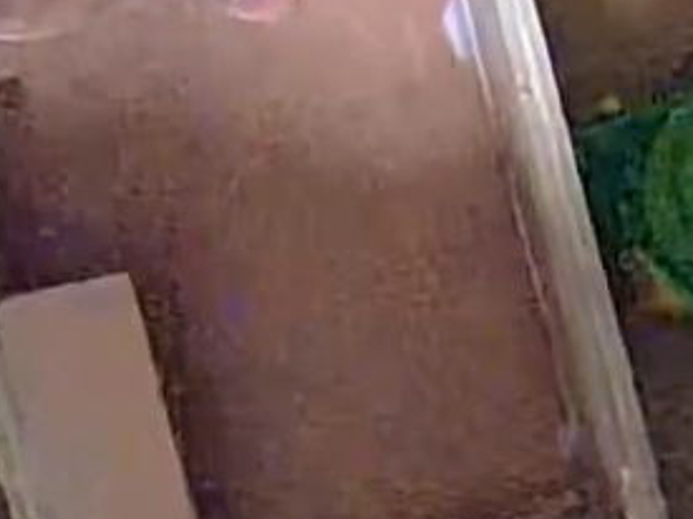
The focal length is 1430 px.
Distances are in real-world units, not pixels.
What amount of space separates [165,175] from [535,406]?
0.357 ft

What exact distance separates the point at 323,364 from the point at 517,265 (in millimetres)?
54

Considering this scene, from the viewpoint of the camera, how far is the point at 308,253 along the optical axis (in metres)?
0.364

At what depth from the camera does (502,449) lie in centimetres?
36.4

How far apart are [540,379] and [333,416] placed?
0.052 metres

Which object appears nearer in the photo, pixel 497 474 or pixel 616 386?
pixel 616 386

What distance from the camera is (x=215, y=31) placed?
0.355 m

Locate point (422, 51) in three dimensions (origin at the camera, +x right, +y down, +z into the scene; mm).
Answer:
(18, -52, 360)

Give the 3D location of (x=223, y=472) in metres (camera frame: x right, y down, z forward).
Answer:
(-0.031, 0.054, 0.360)

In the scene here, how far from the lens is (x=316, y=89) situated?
0.360 meters

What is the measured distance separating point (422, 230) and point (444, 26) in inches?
2.00

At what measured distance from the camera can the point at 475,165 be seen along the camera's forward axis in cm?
36.3

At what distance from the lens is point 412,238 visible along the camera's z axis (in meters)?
0.365

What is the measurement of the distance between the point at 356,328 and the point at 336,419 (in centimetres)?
2.4

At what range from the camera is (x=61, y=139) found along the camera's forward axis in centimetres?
35.2

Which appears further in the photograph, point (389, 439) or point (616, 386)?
point (389, 439)

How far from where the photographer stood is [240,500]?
1.183 feet

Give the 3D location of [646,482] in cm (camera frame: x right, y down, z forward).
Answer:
(6.5, 4.9, 32.6)

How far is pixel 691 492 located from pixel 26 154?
21.0 centimetres

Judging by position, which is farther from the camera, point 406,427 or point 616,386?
point 406,427

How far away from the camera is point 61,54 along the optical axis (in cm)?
35.1
